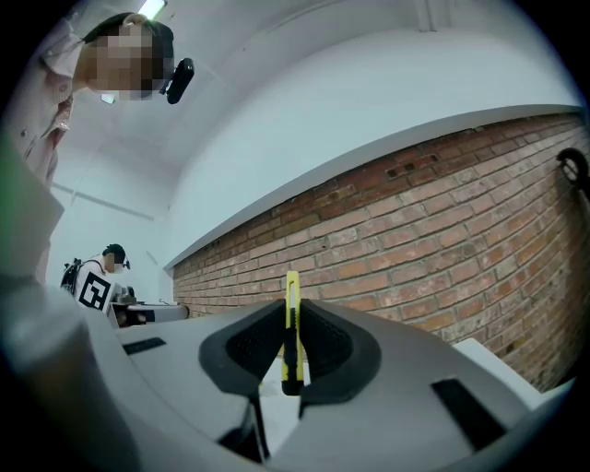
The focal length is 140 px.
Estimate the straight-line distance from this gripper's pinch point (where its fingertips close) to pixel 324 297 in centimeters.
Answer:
41.4

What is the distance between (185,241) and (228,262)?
0.489 m

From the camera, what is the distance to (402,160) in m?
0.420

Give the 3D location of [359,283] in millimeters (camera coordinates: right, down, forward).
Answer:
(206, 163, 420)

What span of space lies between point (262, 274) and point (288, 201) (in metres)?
0.370

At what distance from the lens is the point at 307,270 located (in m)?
0.527

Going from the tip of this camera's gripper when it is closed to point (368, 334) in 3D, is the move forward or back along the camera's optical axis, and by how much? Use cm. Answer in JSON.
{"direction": "back", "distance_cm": 5.1}

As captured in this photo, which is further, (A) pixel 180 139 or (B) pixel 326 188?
(A) pixel 180 139

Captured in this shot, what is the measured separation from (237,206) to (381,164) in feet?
2.138

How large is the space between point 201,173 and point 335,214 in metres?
1.291

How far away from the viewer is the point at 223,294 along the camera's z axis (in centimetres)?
76.1

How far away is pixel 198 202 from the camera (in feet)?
3.110

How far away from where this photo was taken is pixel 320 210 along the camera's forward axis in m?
0.557

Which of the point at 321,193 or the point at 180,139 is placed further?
the point at 180,139

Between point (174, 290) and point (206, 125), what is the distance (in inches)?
86.00

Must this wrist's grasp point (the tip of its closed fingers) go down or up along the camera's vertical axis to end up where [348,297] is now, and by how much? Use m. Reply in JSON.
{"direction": "down", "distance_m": 0.160}

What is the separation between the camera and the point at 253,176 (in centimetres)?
62.3

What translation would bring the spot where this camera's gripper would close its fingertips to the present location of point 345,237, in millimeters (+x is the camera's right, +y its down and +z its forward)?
(182, -40, 375)

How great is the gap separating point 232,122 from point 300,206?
1270 millimetres

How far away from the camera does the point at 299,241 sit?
57.7cm

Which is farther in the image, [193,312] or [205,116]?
[205,116]

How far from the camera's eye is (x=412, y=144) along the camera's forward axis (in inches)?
14.27

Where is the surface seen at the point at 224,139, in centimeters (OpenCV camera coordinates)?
(-64.5, -84.6, 102.7)

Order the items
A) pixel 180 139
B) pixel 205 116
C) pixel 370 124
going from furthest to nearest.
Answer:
1. pixel 180 139
2. pixel 205 116
3. pixel 370 124

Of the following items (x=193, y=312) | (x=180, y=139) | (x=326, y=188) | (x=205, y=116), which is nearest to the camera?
(x=326, y=188)

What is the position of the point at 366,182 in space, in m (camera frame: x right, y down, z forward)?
(0.267, -0.194, 0.481)

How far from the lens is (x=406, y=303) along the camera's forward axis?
0.330 meters
